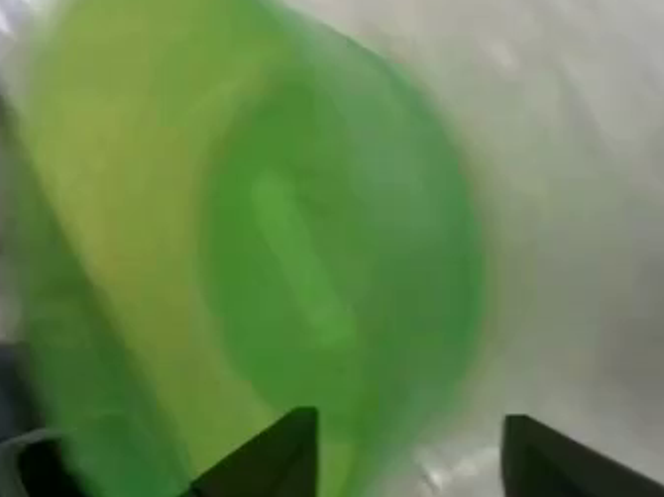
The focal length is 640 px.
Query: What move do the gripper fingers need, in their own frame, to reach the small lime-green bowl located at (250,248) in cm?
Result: Left: 3.8 cm, up: 1.4 cm and forward: 7.6 cm
